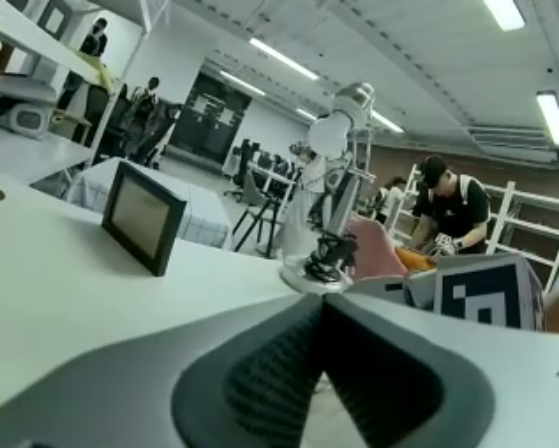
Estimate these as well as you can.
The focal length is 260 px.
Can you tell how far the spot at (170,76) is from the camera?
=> 3.90 metres
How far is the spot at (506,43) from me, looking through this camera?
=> 1.57 metres
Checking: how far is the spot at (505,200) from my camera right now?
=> 3.11 metres
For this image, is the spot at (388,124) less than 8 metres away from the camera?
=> yes
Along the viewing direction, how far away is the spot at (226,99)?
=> 4.25 metres
